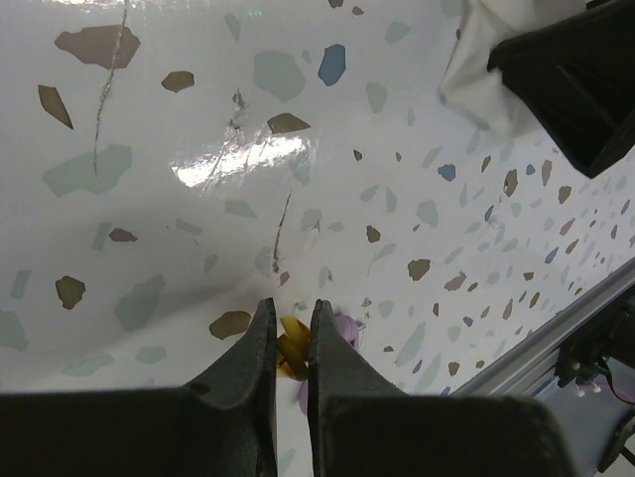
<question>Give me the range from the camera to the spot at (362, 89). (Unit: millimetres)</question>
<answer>Its depth is about 164 millimetres.</answer>
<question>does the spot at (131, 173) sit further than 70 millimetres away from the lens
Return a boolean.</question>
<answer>True</answer>
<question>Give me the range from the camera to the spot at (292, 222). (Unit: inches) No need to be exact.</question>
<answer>It's about 7 inches away.</answer>
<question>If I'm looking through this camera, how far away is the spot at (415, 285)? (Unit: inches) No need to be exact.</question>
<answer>The depth is 9 inches.</answer>
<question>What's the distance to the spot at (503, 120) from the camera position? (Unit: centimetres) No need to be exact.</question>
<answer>It's roughly 22 centimetres from the lens.</answer>
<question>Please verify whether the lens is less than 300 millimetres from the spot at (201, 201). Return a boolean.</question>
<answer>True</answer>
